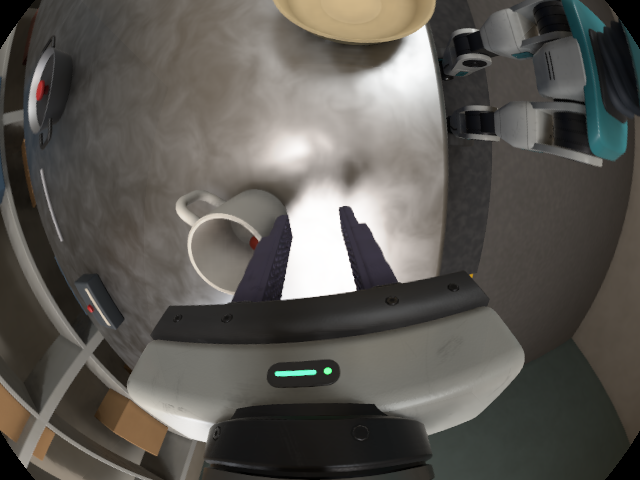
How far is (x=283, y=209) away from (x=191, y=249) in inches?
4.15

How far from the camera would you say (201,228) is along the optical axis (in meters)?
0.182

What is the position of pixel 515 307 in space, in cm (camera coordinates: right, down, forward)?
(174.5, 60.3, 140.4)

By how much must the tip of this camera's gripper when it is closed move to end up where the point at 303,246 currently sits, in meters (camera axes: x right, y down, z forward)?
(-0.015, 0.024, 0.063)

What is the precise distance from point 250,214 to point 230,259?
3.14 inches

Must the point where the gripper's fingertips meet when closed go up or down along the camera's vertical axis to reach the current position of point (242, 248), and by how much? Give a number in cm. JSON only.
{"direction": "down", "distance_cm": 2.6}

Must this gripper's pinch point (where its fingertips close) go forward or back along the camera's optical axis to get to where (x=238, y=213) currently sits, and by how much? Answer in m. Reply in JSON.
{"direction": "back", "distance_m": 0.041}

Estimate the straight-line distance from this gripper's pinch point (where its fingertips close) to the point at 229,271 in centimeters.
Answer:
10.1

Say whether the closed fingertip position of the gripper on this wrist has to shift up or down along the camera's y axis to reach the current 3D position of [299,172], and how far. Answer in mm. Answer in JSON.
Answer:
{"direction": "up", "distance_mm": 56}

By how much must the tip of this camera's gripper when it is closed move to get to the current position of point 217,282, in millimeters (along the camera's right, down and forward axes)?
(-93, 57, -12)

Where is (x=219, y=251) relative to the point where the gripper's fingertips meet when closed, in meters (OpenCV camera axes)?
(-0.102, 0.028, 0.014)

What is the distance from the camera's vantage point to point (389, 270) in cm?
10.4

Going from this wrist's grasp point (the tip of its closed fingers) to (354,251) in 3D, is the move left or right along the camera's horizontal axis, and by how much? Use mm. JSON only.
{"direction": "right", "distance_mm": 24}

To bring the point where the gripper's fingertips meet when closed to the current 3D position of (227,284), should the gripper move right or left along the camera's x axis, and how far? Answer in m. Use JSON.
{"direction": "left", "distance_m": 0.084}

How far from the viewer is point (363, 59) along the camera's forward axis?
6.83 inches

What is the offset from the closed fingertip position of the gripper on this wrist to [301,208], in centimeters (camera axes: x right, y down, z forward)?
(-1.6, -1.9, 4.2)

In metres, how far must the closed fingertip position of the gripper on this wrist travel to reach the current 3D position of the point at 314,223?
0.049

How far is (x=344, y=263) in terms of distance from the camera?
278 mm

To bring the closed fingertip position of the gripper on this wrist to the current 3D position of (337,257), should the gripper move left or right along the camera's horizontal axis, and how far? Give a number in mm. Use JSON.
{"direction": "right", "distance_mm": 26}

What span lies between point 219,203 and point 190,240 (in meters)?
0.066
